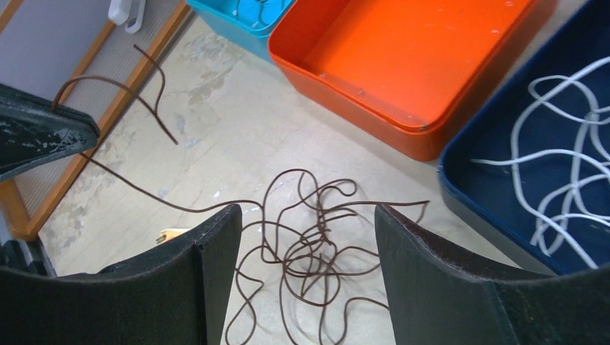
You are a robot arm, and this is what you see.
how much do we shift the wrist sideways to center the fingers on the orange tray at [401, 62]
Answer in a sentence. Compared with the fingertips, the orange tray at [401, 62] sits off to the side by 86 mm right.
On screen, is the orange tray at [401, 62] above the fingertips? Yes.
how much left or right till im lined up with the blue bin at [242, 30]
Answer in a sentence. Relative to the jaws, the side-to-side position of the blue bin at [242, 30] is 71 mm left.
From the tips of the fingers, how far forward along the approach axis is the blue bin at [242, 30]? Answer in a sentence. The forward offset of the blue bin at [242, 30] from the gripper's fingertips along the gripper's axis is 247 mm.
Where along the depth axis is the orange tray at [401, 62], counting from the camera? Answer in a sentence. The distance between the lens and the orange tray at [401, 62] is 293 mm.
